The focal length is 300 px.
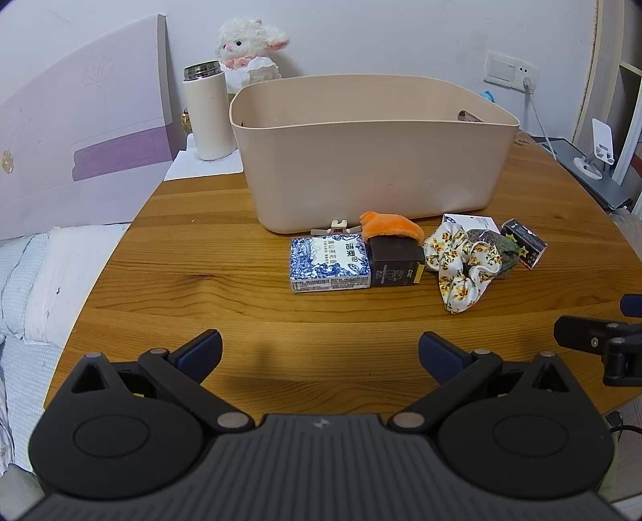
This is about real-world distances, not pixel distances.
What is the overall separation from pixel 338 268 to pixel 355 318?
0.136ft

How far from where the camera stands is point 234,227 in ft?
1.031

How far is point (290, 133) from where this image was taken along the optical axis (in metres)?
0.208

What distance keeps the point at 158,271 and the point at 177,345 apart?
0.313 feet

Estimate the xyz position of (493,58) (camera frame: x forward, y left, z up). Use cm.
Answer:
(53.8, -43.5, 52.0)

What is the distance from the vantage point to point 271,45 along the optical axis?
49.0 centimetres

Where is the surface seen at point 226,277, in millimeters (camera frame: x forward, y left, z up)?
(265, 88, -13)

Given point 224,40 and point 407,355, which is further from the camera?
point 224,40

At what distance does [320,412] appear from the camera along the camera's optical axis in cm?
17.9

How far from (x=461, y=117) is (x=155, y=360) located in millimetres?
433

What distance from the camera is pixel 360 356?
20.8 cm

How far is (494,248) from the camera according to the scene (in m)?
0.216

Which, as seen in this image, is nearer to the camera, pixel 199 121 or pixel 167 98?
pixel 199 121

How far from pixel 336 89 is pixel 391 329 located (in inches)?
12.47

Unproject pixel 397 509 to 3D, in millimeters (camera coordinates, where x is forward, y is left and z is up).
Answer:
(35, -12, -40)

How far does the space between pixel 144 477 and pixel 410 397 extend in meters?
0.181

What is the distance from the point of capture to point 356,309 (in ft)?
0.777

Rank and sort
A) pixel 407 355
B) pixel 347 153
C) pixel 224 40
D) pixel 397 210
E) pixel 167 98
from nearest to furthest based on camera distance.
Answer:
pixel 407 355 < pixel 347 153 < pixel 397 210 < pixel 224 40 < pixel 167 98

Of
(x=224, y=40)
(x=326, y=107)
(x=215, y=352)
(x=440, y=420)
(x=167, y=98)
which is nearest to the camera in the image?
(x=440, y=420)

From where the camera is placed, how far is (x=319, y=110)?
371mm

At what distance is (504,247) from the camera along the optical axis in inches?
9.57

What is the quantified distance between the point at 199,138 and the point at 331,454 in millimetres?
467

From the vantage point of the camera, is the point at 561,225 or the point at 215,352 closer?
the point at 215,352
